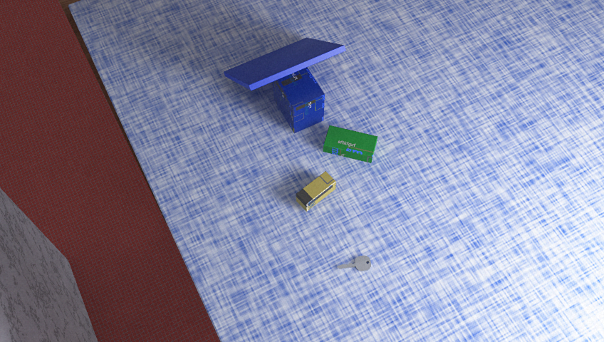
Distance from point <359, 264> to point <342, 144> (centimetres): 18 cm
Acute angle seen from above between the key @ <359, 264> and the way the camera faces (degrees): 82 degrees
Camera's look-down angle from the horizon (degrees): 62 degrees
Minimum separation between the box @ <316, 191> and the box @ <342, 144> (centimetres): 4 cm
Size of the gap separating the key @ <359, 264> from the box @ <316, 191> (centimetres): 9 cm
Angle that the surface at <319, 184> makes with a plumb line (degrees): 90 degrees
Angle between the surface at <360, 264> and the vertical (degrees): 89 degrees
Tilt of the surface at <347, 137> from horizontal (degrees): 0 degrees
